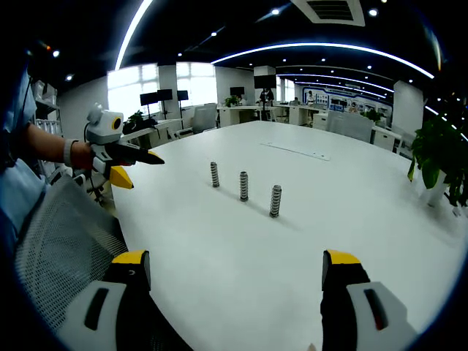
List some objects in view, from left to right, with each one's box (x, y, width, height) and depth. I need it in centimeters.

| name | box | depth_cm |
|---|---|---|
| white desk | [113, 122, 354, 229] | 25.0 |
| green potted plant | [123, 110, 20, 25] | 170.2 |
| black monitor | [140, 92, 19, 14] | 323.7 |
| black monitor | [157, 89, 16, 12] | 364.3 |
| gray mesh chair | [174, 104, 43, 34] | 241.7 |
| black monitor | [177, 91, 12, 10] | 412.1 |
| metal spring | [211, 162, 8, 25] | 33.1 |
| white desk | [218, 105, 70, 22] | 382.8 |
| green potted plant | [225, 97, 15, 10] | 409.8 |
| black monitor | [230, 87, 15, 10] | 534.2 |
| metal spring | [240, 171, 9, 31] | 27.9 |
| black monitor | [254, 75, 22, 13] | 313.7 |
| metal spring | [269, 185, 13, 33] | 23.3 |
| white desk | [290, 105, 29, 20] | 453.5 |
| gray mesh chair | [344, 113, 30, 30] | 94.5 |

